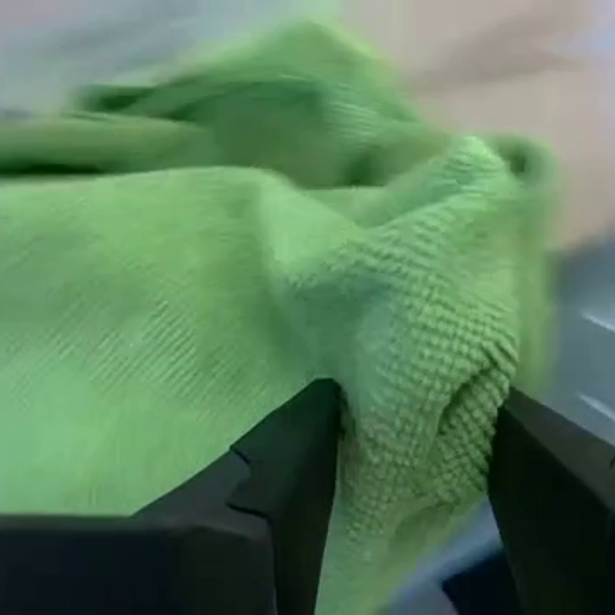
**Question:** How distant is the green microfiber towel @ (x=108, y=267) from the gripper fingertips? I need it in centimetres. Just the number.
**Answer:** 9.9

